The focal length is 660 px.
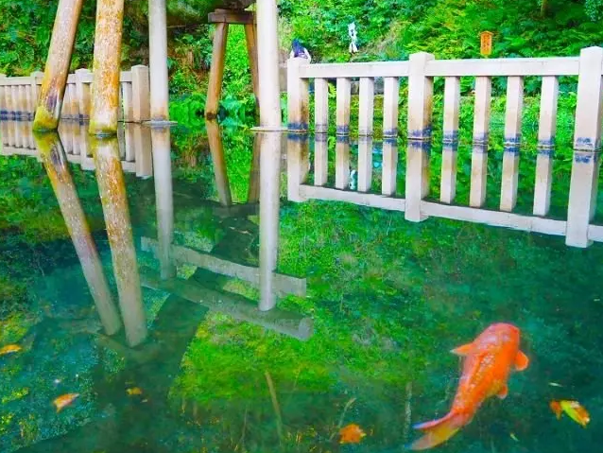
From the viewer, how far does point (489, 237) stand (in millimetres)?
3885

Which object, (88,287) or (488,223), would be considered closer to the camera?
(88,287)

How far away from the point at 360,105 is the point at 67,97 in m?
7.87

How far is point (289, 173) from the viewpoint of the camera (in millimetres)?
6481

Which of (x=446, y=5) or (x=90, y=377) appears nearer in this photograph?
(x=90, y=377)

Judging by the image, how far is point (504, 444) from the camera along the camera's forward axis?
5.28ft

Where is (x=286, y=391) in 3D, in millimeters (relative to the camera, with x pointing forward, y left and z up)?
(1911, 42, -474)

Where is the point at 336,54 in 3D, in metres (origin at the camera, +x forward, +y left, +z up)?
(16.84, -0.91, 4.39)

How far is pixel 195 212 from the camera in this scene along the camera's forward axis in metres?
4.71

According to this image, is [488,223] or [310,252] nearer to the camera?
[310,252]

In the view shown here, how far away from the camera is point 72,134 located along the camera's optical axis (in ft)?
36.3

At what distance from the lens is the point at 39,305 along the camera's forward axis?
2706mm

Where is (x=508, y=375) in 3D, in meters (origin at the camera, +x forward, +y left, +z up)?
(1.99, -0.63, -0.46)

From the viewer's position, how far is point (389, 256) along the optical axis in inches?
136

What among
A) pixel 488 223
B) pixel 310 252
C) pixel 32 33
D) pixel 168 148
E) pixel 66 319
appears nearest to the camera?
pixel 66 319

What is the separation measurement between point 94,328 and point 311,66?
822cm

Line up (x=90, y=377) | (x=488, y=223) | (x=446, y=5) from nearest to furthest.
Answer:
(x=90, y=377)
(x=488, y=223)
(x=446, y=5)

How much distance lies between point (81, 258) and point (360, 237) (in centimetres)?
157

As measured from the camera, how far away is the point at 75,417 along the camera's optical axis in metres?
1.79

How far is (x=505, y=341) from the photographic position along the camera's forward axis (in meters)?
2.18

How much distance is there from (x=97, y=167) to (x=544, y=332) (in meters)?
5.47

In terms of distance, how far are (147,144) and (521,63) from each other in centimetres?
513

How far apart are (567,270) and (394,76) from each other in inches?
257
